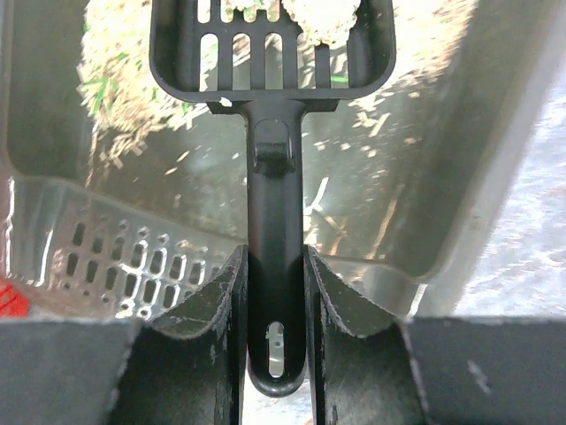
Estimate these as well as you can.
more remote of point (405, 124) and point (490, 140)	Point (405, 124).
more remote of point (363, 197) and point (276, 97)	Point (363, 197).
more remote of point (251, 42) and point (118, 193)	Point (118, 193).
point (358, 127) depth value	230mm.
